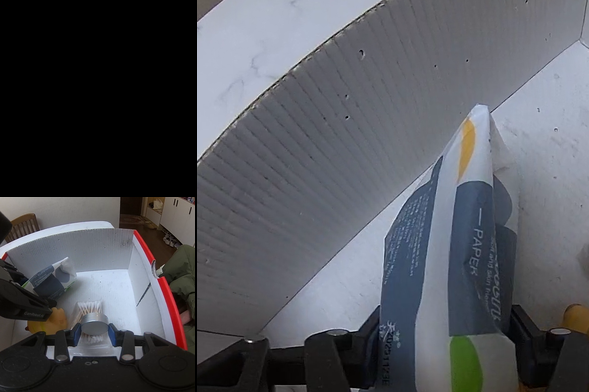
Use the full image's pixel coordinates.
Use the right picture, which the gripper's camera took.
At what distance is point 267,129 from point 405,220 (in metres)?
0.055

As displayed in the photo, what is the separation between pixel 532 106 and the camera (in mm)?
202

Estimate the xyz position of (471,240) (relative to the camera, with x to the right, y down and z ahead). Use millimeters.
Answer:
(21, 12, 99)

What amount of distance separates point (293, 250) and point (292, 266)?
11 mm

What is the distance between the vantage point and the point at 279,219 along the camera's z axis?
0.149 m

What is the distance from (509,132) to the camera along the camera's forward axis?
0.200 meters

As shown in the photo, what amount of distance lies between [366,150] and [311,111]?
0.126ft

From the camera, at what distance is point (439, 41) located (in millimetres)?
141

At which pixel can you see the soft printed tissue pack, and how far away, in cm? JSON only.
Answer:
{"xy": [453, 251], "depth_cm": 10.0}

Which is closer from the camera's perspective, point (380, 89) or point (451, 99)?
point (380, 89)

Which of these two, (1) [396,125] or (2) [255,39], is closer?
(1) [396,125]

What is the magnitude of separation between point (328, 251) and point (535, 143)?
123mm

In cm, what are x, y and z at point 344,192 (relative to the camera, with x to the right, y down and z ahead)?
(-2.2, -0.1, 16.8)

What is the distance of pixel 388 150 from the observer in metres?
0.169

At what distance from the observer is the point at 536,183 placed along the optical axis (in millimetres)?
185

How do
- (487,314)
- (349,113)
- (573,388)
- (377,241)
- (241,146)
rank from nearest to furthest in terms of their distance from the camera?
(573,388) → (487,314) → (241,146) → (349,113) → (377,241)

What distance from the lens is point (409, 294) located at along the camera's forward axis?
10.8 centimetres

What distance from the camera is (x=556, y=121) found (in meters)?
0.195
